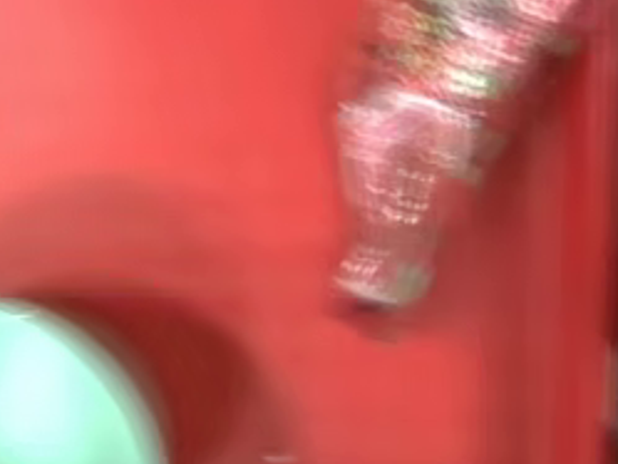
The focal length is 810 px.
Looking through the camera, point column 264, row 182 is about 10 in away.
The vector from point column 50, row 83 to point column 519, row 447 has a length of 7 in.
The vector from point column 420, row 105 to point column 264, row 182 has a length of 2 in.
The real-world distance between point column 527, row 313 and point column 596, row 28 is approximately 3 in.
The depth at point column 393, row 214 is 10 in.
The distance from the camera to point column 596, row 28 is 9 in.
